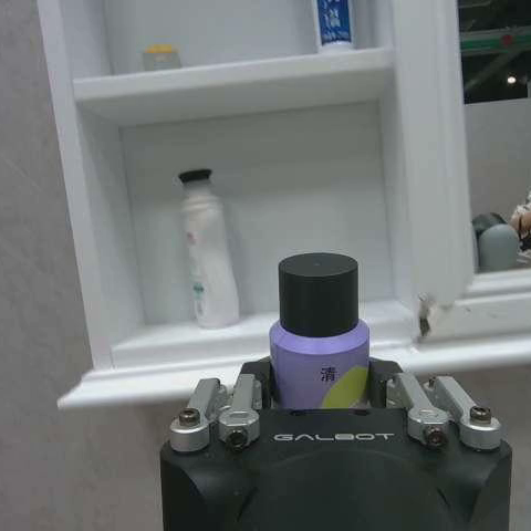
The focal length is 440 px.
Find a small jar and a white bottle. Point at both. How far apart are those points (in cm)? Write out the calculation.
Small jar: pixel (163, 56), depth ≈ 40.2 cm
White bottle: pixel (211, 253), depth ≈ 40.4 cm
Gap across the image ≈ 18.9 cm
Depth gap = 40.4 - 40.2 = 0.2 cm
Distance = sqrt(gap across the image^2 + depth gap^2) = sqrt(18.9^2 + 0.2^2) = 18.9 cm
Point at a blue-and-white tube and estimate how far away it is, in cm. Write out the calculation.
Pixel: (332, 21)
Edge pixels: (316, 25), (350, 23)
Span in the image = sqrt((350 - 316)^2 + (25 - 23)^2) = 34 px
Actual span ≈ 3.1 cm
Depth = focal length * actual span / span in the image = 440 * 3.1 / 34 = 40.1 cm
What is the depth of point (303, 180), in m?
0.453
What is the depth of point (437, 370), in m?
0.350
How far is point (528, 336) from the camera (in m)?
0.356
